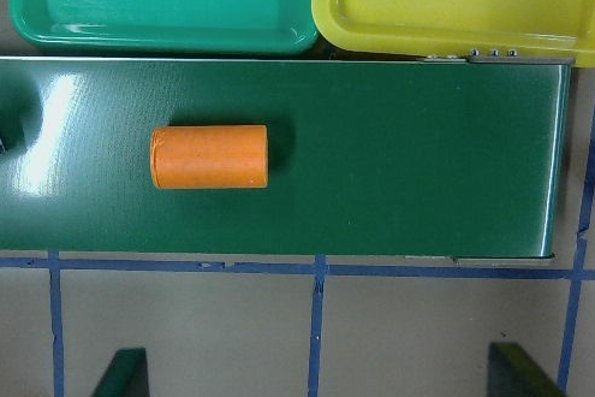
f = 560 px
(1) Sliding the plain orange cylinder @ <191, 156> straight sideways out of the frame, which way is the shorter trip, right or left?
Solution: left
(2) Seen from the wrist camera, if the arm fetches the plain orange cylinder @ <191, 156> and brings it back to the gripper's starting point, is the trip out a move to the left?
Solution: yes
